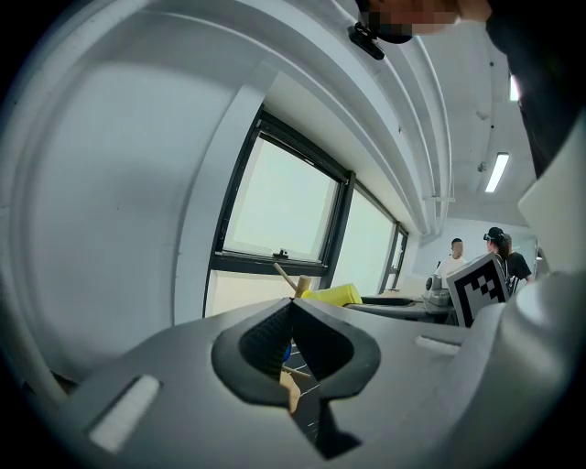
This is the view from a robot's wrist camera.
**Camera-to-point (178, 164) range in millimetres? Roughly is fine. Leave out the unit.**
300

**How far does point (393, 241) lie from the point of view of this shot in millimetres? Roughly is fine. Leave out the unit.**
2118

**Calculate the distance from point (206, 186) to point (394, 217). Use millimetres. Roughly is fine. Leave out the unit.**
2567

**distance point (393, 241) and point (375, 199)
Use millimetres. Roughly is fine. Leave out the unit.**
1117

**Which lies at the greater depth: point (394, 217) or point (375, 199)?**
point (394, 217)

**If I'm looking through this camera, how far away is point (241, 123) in millimetres? Roughly is fine. Leave out the unit.**
365

**Based on this photo, what's the distance between point (178, 164) and point (241, 123) in millimetres? Roughly is fine. Leave out the unit.**
234

**Checking: how far is point (221, 222) from my camera right now in millimetres? Roughly is fine. Leave out the unit.**
625

